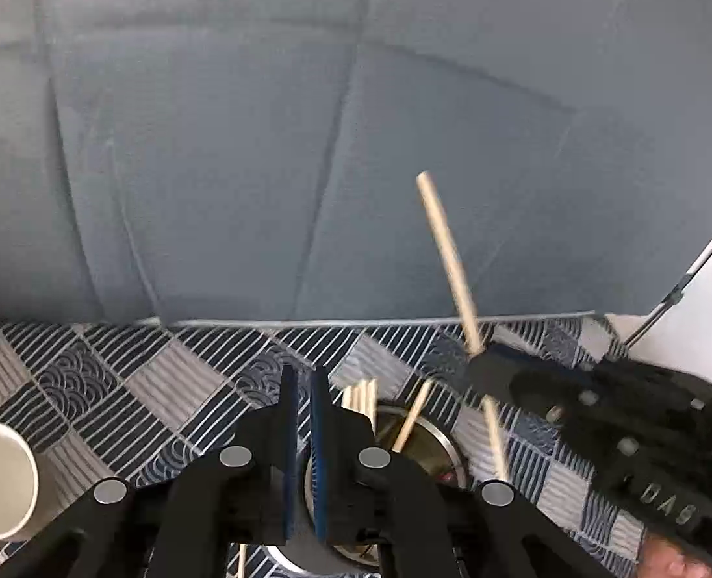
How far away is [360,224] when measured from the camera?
340mm

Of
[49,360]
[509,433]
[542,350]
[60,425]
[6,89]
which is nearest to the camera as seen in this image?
[6,89]

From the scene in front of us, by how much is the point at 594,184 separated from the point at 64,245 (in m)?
0.519

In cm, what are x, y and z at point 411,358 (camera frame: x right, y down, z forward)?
(6.7, 8.2, 46.9)

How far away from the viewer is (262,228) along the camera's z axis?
1.052ft

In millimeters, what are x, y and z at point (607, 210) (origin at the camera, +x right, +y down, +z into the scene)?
(302, -89, 400)

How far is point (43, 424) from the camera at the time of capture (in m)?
0.281

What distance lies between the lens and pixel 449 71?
24.1 cm

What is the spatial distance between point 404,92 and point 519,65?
94mm

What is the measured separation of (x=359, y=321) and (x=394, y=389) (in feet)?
0.300

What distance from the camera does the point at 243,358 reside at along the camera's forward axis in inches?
15.86

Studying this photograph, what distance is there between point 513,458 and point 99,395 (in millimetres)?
459

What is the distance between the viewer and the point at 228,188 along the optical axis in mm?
280

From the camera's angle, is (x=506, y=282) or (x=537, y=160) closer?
(x=537, y=160)

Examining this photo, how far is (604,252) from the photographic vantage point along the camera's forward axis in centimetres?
47.3

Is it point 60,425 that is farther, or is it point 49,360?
point 49,360

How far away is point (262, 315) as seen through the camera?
42.3 cm

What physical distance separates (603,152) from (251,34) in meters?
0.336

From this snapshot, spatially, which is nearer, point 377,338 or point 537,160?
point 537,160

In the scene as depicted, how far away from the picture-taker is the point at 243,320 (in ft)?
1.388

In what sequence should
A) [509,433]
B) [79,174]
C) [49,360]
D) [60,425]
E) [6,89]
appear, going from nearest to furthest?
[6,89] → [79,174] → [60,425] → [49,360] → [509,433]

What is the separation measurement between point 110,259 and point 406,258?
28.1 cm

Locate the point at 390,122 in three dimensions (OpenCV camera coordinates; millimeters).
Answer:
(27, -117, 265)
